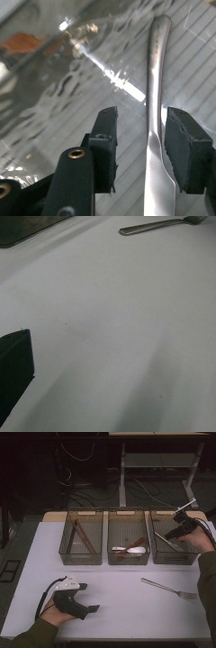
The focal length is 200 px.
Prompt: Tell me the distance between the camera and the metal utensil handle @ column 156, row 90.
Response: Around 15.5 cm.

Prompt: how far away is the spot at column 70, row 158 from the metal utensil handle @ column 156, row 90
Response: Around 10.7 cm.

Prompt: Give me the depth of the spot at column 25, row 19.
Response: Around 11.0 cm.

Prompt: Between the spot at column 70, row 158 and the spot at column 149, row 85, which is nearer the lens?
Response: The spot at column 70, row 158.

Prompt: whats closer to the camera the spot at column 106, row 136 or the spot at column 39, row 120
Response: The spot at column 106, row 136.

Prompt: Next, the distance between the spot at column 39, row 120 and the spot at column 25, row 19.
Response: Around 8.2 cm.

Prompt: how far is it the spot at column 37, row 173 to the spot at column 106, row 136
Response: Around 10.8 cm.

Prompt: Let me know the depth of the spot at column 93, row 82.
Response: Around 16.8 cm.

